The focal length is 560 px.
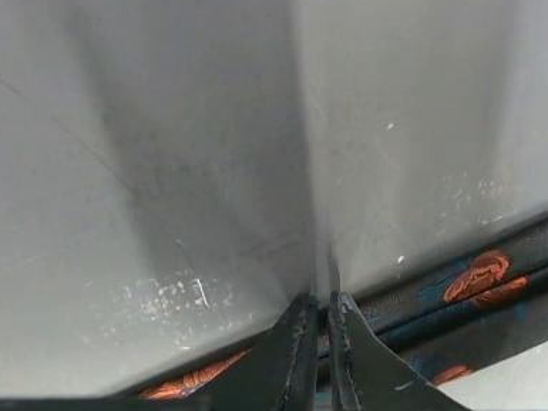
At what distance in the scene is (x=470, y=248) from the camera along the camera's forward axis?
0.527ft

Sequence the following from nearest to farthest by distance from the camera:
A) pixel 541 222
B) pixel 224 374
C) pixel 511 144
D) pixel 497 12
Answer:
pixel 224 374 < pixel 497 12 < pixel 511 144 < pixel 541 222

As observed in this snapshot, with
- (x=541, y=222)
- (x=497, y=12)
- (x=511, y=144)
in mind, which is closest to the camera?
(x=497, y=12)

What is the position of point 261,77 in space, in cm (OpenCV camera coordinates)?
(-0.2, -2.3, 10.3)

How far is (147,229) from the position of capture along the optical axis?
0.115 meters

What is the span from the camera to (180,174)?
0.360 feet

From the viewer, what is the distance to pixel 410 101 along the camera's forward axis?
0.119m

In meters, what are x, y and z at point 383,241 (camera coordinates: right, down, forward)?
(0.029, 0.009, 0.144)

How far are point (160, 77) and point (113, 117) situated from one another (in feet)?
0.035

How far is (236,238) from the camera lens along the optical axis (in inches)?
4.93

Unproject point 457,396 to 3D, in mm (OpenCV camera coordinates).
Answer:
(76, 79, 220)

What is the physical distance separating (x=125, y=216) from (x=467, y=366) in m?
0.133

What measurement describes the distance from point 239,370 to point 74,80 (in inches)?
2.13

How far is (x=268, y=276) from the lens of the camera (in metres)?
0.137

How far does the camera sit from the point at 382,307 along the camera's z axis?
0.515 ft

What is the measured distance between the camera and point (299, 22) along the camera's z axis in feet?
0.326

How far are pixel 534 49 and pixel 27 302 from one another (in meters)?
0.122

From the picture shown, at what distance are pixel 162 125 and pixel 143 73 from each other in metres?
0.011

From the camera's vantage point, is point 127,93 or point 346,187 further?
point 346,187

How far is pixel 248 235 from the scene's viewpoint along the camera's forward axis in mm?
126

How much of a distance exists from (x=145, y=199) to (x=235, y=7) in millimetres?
40

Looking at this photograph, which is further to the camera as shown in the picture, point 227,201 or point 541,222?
point 541,222

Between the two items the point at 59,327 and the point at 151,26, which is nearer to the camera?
the point at 151,26
